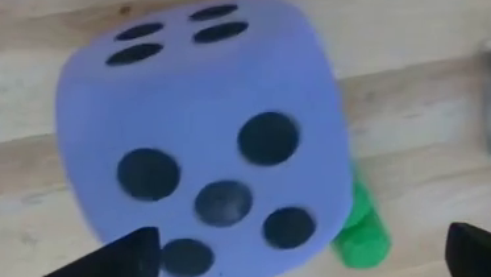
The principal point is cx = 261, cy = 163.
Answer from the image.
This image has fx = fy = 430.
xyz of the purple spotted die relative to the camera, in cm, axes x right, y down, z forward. [-1.2, -0.6, 10.9]
